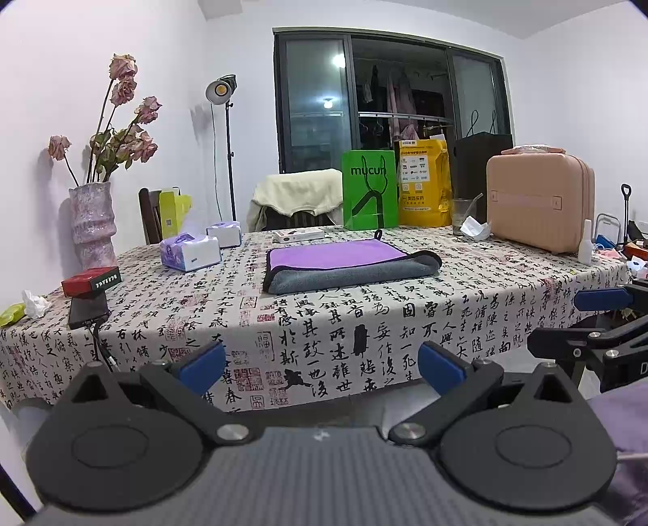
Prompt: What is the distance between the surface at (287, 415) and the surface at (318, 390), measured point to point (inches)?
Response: 2.2 in

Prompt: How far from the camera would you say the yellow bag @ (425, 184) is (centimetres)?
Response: 97.3 cm

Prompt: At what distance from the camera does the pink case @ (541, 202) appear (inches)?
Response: 22.2 in

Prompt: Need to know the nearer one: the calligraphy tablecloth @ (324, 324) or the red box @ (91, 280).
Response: the calligraphy tablecloth

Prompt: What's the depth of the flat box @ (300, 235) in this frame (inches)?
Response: 34.4 in

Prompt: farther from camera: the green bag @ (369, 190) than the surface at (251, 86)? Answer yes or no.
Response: no

